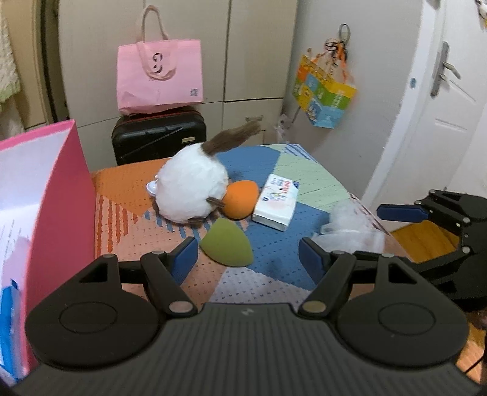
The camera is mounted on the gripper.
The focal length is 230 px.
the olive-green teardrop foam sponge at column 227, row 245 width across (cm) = 5.2
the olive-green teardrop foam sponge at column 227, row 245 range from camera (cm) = 20.0
